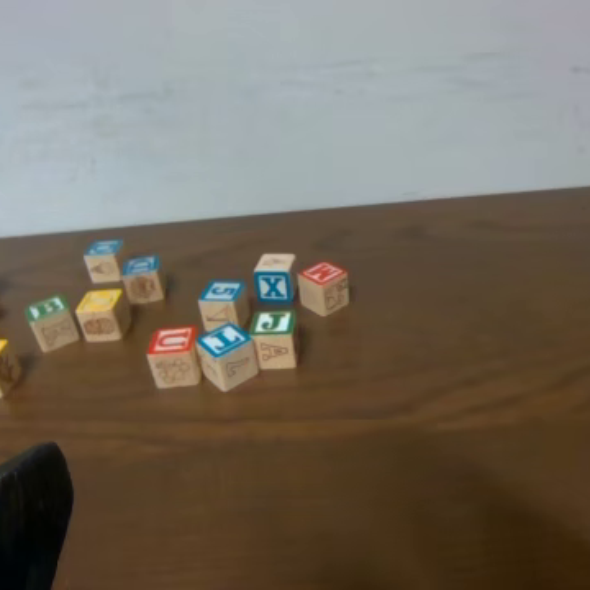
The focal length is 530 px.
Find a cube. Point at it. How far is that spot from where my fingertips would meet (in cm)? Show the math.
Where the fingertips would meet: pixel (326, 487), depth: about 9.5 cm
Cube: pixel (225, 344), depth: about 35.8 cm
Ahead = object depth - fingertip depth = 35.8 - 9.5 = 26.3 cm
Right of the fingertips: about -6.9 cm
Down from the fingertips: about 0.0 cm
Distance = sqrt(ahead^2 + right^2 + down^2) = sqrt(26.3^2 + (-6.9)^2 + 0.0^2) = 27.2 cm
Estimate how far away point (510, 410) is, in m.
0.327
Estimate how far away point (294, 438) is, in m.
0.323
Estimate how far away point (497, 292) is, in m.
0.441
